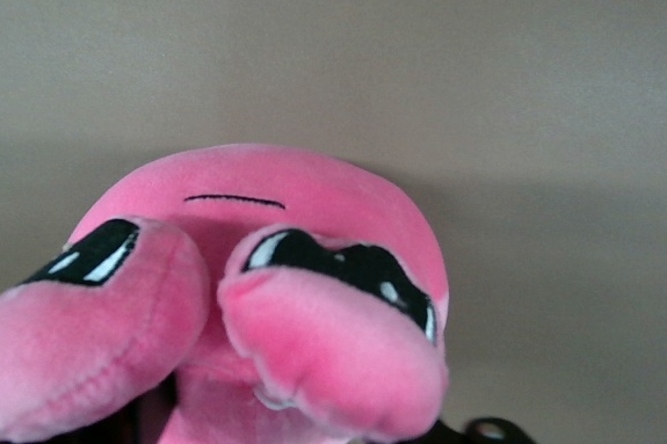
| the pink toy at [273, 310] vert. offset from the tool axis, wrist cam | 41 mm up |
